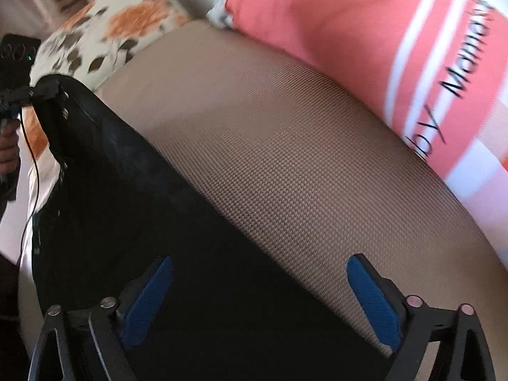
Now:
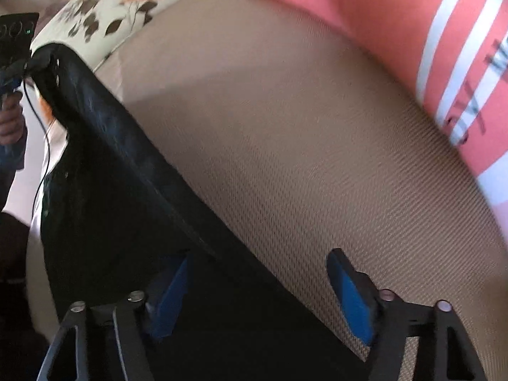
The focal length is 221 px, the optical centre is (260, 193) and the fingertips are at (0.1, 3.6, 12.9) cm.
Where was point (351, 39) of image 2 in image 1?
[324, 73]
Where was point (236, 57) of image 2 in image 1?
[221, 95]
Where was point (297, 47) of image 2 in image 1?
[275, 82]
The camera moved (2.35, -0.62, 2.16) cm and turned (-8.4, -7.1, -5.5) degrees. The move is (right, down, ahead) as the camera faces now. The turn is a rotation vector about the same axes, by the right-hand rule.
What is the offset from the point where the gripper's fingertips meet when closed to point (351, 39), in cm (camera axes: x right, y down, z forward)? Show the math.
In image 1: (324, 73)
Lens distortion: too large to triangulate
Depth ≈ 16.0 cm
Right of the camera ≈ 8.7 cm
Down from the camera ≈ -14.9 cm
Offset = (right, down, depth) - fingertips = (8.7, -14.9, 16.0) - (0.1, 3.6, 12.9) = (8.6, -18.5, 3.1) cm
Would closing now pinch that exact spot? no
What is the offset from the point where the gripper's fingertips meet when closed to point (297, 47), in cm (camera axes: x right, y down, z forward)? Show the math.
In image 1: (275, 82)
Lens distortion: too large to triangulate
Depth ≈ 18.5 cm
Right of the camera ≈ 3.7 cm
Down from the camera ≈ -14.7 cm
Offset = (right, down, depth) - fingertips = (3.7, -14.7, 18.5) - (0.1, 3.6, 12.9) = (3.6, -18.3, 5.6) cm
Would closing now pinch that exact spot? no
